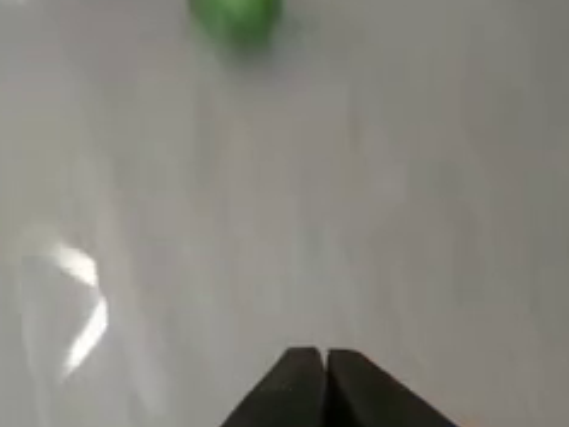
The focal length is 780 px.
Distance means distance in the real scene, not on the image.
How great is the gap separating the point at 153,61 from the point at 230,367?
0.375ft

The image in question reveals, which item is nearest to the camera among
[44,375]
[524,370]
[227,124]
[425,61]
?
[44,375]

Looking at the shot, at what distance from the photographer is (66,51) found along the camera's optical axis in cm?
27.4

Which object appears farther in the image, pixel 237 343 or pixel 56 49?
pixel 56 49

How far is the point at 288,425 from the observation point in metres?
0.078

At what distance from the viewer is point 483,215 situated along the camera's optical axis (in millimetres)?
269

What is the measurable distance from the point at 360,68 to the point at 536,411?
13.4cm

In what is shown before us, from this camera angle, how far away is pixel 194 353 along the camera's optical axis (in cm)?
23.1

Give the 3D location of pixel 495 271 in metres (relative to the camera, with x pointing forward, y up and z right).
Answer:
(0.260, -0.019, 0.069)

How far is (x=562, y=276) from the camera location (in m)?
0.263

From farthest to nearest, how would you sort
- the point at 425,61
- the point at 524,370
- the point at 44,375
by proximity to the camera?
the point at 425,61, the point at 524,370, the point at 44,375

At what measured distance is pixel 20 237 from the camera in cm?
23.9

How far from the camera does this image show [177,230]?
249 millimetres

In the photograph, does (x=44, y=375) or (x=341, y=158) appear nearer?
(x=44, y=375)

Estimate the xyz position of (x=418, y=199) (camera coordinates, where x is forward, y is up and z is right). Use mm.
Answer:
(268, 5, 45)

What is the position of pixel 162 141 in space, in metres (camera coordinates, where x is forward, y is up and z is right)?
(0.263, 0.024, -0.041)

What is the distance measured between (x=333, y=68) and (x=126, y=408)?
5.62 inches

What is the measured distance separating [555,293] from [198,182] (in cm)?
12.3

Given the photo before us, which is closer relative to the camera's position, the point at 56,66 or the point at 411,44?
the point at 56,66

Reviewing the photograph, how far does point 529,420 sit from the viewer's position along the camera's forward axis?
0.237 meters

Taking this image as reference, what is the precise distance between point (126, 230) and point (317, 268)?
0.062 meters

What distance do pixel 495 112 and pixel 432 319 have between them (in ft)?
0.287

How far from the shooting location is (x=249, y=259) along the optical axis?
0.812 ft
